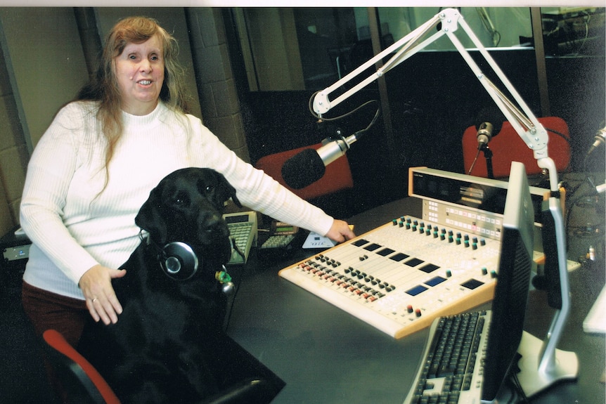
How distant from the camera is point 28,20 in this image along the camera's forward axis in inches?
47.5

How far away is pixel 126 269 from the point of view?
50.4 inches

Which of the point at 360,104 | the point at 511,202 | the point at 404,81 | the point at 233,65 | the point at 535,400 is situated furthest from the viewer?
the point at 404,81

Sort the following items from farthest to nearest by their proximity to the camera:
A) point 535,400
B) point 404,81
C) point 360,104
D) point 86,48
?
point 404,81
point 360,104
point 86,48
point 535,400

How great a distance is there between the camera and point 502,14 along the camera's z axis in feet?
6.71

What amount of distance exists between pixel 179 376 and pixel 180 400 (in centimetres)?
6

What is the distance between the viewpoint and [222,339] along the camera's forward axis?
54.1 inches

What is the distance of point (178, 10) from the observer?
4.60 ft

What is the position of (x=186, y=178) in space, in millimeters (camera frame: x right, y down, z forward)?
(-304, -61, 1320)

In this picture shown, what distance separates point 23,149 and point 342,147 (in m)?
0.84

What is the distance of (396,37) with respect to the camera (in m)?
2.13

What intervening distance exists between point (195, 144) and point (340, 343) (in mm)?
689

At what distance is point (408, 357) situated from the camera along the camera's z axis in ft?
3.75

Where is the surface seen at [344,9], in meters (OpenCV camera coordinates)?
(0.15, -0.69, 1.82)

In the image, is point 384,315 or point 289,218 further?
point 289,218

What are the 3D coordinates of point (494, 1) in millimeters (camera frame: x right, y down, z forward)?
(579, -608, 1529)

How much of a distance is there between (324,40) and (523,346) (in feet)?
3.82

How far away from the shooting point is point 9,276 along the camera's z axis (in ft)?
4.19

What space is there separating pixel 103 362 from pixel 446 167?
1.59 meters

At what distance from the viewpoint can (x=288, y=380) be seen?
113 centimetres

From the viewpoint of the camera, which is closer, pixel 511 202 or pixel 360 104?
pixel 511 202

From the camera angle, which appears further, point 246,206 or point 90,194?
point 246,206

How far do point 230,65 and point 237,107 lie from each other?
13cm
